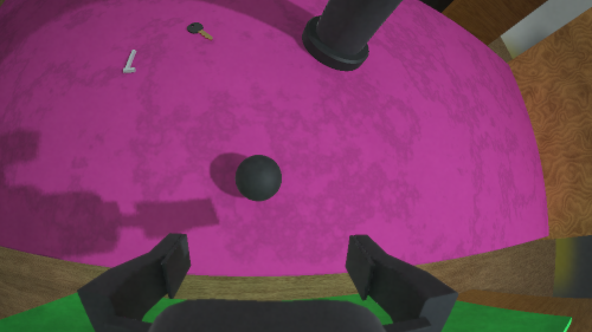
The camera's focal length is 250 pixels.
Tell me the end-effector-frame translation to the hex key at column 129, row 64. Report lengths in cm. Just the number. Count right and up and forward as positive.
(-15.6, 14.9, 13.2)
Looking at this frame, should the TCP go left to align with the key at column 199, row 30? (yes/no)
Yes
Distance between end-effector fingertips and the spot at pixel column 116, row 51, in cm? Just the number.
29.2
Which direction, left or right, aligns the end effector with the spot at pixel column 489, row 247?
right
